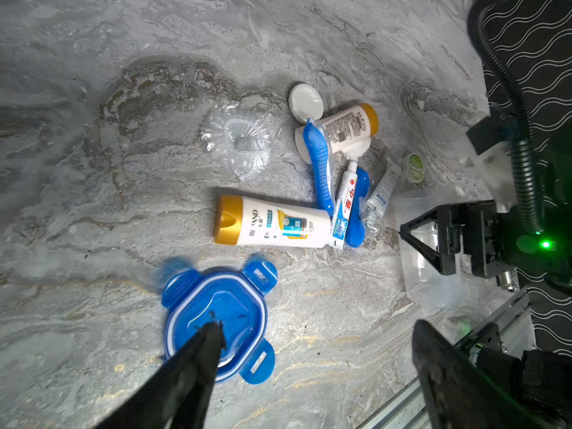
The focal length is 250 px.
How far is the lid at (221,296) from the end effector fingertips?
16 cm
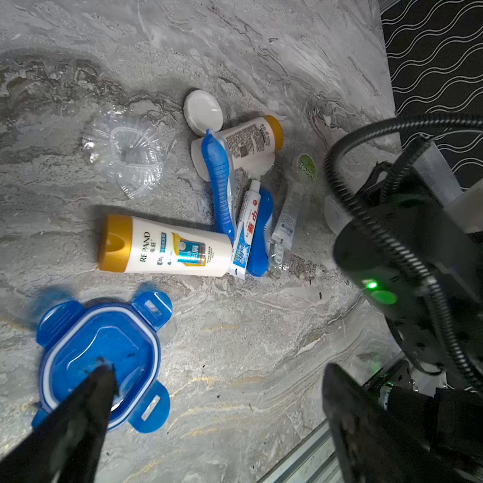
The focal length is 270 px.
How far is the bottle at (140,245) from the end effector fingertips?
14 cm
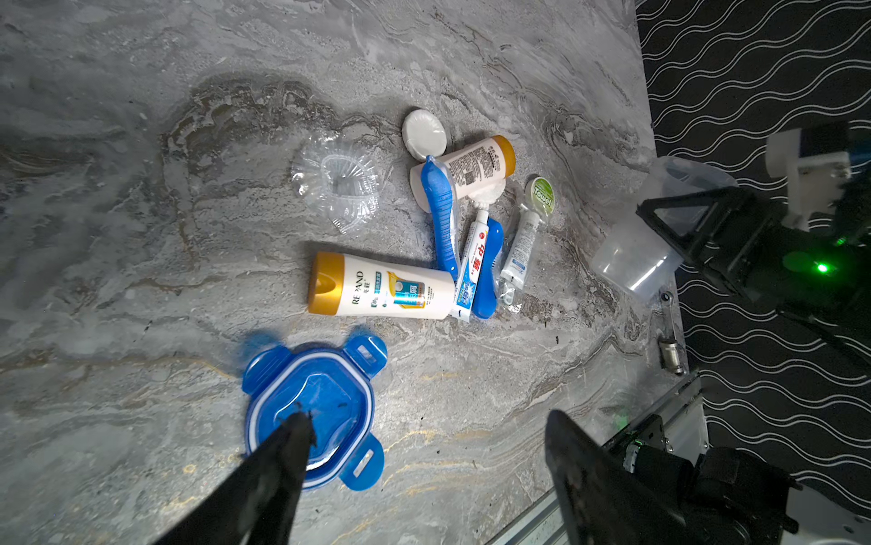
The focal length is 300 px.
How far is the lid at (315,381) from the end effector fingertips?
15 cm
